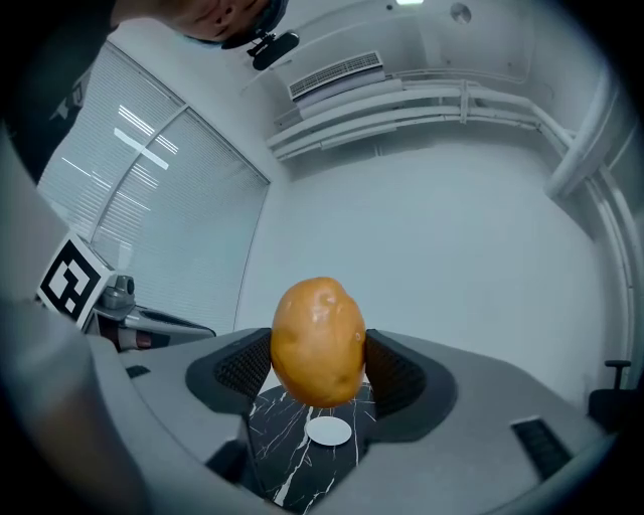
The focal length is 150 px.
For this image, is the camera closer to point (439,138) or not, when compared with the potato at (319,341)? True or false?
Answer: false
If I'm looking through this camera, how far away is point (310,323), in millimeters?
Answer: ~77 mm
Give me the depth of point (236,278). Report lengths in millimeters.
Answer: ~1163 mm
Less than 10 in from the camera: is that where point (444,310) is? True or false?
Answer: false
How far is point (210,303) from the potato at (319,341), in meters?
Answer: ~1.229 m
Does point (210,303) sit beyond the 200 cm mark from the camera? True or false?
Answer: false
